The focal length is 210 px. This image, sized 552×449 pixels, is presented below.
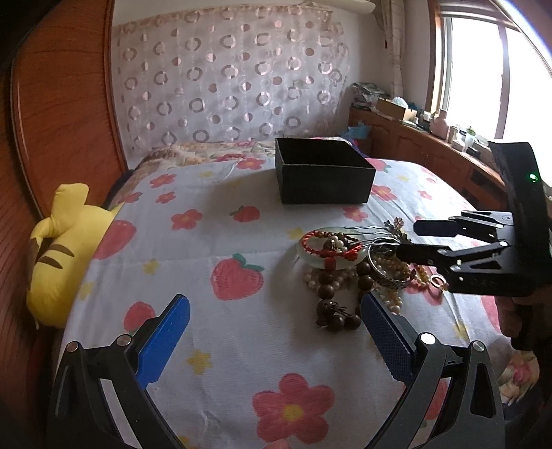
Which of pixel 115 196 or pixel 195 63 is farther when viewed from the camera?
pixel 195 63

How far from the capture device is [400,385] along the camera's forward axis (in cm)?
11.0

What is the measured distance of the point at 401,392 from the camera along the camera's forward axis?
4.13 inches

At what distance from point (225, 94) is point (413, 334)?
2142mm

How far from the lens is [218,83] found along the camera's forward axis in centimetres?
154.8

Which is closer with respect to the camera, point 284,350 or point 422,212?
point 284,350

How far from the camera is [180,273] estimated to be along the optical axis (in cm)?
19.2

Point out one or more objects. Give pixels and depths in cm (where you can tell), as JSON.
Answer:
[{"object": "yellow plush toy", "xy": [59, 252]}, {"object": "red cord bracelet", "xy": [328, 246]}, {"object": "open black box", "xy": [323, 171], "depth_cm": 25.1}, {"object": "wooden headboard", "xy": [59, 114]}]

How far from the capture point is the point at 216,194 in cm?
30.3

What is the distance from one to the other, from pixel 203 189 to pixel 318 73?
2.086 meters

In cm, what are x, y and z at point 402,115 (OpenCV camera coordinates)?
(106.6, -100.6, 134.9)

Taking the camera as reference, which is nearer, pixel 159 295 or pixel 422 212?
pixel 159 295

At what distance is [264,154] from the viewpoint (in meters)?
1.173

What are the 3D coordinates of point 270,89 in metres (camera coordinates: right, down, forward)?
(-0.052, -1.392, 1.700)

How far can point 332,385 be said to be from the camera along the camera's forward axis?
0.118 meters

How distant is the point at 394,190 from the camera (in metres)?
0.332

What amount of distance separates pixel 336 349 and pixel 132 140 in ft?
7.743

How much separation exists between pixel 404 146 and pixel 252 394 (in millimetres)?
1853
